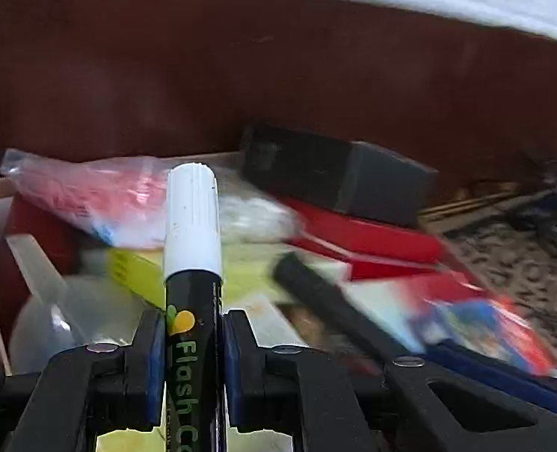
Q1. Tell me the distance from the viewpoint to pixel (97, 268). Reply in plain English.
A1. Estimated at 28 centimetres.

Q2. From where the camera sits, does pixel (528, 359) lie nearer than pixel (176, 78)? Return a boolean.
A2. True

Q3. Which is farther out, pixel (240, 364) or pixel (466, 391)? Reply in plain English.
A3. That would be pixel (240, 364).

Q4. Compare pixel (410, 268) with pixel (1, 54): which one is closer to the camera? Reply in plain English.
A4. Looks like pixel (1, 54).

